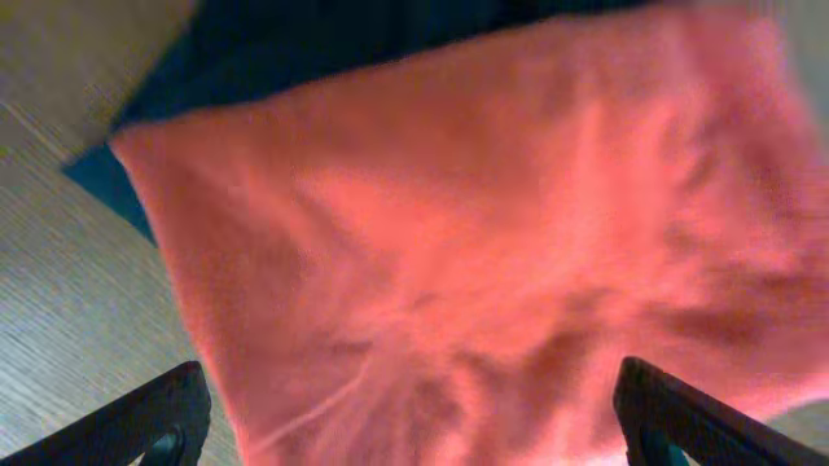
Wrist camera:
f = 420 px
the folded orange-red T-shirt at (454, 233) vs the navy garment at (325, 33) closer to fingers	folded orange-red T-shirt
